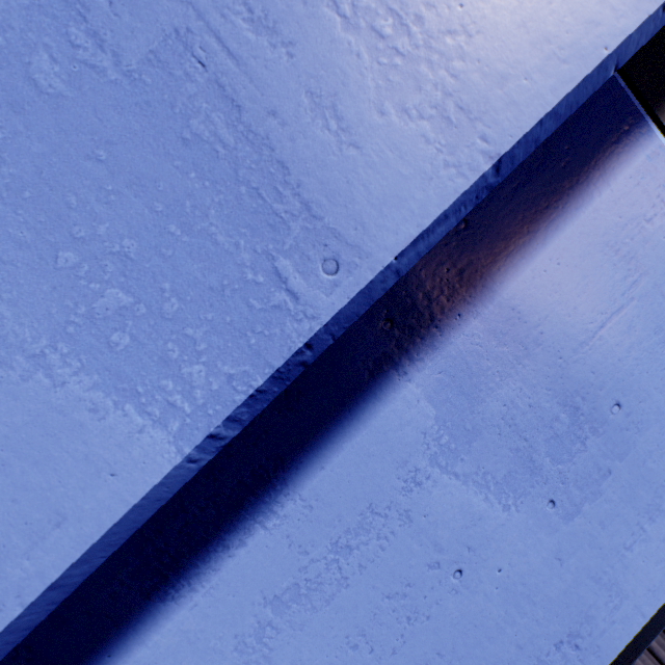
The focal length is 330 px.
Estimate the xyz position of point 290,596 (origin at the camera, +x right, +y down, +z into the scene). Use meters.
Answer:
(-0.16, 1.01, 1.27)

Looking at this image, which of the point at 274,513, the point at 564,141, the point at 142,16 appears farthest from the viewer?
the point at 564,141

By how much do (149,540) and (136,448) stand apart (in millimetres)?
745

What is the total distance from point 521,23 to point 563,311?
3.30ft

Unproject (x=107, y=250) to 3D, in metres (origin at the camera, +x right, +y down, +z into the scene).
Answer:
(-0.46, -0.17, 0.68)

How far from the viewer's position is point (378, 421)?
128cm

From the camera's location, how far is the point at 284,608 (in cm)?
126

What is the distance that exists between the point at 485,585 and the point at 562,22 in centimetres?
187

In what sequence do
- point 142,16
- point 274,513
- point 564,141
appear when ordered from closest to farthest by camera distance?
point 142,16 → point 274,513 → point 564,141

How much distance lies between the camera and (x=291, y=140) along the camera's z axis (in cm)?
72

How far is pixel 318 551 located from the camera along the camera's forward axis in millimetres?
1273

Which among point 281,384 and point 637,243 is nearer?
point 281,384

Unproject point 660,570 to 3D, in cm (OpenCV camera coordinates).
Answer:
(145, 106, 147)

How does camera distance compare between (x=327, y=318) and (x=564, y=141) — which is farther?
(x=564, y=141)

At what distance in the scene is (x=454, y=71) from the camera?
757 mm

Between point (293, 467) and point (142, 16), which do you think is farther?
point (293, 467)

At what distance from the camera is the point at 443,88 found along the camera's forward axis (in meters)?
0.76

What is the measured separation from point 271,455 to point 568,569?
4.46 feet

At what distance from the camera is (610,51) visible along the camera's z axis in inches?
31.7

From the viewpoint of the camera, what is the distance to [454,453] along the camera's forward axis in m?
1.33

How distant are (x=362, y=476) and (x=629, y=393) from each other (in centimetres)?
120

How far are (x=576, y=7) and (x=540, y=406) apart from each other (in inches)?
49.4

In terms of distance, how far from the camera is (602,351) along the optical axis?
4.58 feet
